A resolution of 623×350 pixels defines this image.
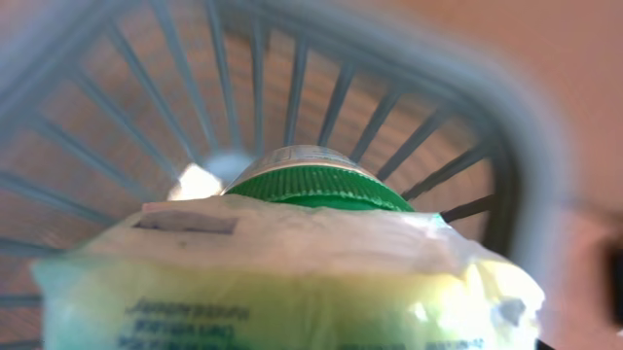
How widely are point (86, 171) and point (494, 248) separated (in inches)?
10.84

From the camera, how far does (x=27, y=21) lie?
0.161m

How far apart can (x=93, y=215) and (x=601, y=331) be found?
0.619m

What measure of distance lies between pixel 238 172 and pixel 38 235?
21.6 centimetres

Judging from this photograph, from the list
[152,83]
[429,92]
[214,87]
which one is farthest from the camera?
[214,87]

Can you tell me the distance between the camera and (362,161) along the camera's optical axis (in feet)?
1.008

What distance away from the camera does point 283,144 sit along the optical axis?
348 mm

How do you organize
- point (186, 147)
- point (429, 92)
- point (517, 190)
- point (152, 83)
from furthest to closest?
point (186, 147)
point (152, 83)
point (429, 92)
point (517, 190)

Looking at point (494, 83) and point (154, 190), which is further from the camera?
point (154, 190)

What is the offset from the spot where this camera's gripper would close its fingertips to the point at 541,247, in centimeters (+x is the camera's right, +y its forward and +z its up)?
(11.1, 5.5, -0.1)

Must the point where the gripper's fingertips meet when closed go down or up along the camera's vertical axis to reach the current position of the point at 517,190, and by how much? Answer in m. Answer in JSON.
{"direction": "up", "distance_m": 0.026}

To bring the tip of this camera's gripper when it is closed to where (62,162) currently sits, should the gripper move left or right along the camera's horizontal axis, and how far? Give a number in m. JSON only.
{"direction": "left", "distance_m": 0.166}

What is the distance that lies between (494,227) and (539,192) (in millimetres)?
30

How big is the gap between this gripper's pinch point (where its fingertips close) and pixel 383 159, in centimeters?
21.1

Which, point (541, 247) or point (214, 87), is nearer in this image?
point (541, 247)

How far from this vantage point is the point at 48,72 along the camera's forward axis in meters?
0.176

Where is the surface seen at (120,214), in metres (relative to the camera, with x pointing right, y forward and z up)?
(-0.176, 0.288, -0.035)

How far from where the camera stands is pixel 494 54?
1.207ft

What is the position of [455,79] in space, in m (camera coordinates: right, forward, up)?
(0.088, 0.194, 0.060)

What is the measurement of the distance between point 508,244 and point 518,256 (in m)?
0.010

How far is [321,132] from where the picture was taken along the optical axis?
0.299m

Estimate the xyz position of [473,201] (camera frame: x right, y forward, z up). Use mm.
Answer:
(106, 207, -17)

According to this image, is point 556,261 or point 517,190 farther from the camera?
point 556,261

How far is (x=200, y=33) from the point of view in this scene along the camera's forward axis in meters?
0.245

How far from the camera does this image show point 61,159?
0.207 m

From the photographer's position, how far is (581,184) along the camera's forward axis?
0.449 meters

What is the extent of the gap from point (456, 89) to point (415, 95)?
1.07 inches
